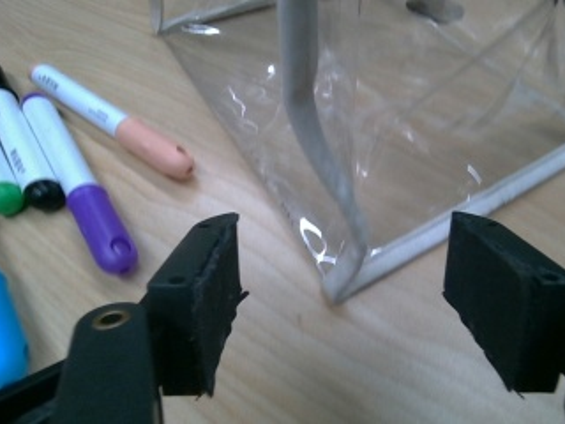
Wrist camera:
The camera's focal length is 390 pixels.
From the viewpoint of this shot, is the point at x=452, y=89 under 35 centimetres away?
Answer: yes
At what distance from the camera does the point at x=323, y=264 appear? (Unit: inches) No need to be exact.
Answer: approx. 7 inches
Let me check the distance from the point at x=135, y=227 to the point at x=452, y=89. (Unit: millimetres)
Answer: approx. 212 millimetres
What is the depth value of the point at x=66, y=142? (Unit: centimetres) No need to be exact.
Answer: approx. 20 centimetres
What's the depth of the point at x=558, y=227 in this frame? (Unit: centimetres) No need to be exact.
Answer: approx. 18 centimetres
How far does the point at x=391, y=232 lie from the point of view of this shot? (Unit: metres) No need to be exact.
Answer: approx. 0.18 metres
